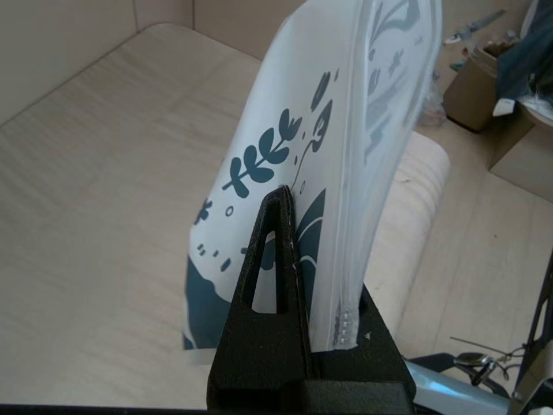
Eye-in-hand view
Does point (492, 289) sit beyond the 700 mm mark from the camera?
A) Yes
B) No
A
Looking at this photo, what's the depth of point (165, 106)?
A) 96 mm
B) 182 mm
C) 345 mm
C
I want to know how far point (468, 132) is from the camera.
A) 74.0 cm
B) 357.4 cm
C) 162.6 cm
C
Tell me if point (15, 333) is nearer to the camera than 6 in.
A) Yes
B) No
B
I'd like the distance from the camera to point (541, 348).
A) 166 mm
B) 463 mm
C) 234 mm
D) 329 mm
B
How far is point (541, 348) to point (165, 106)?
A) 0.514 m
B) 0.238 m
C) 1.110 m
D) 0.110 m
A
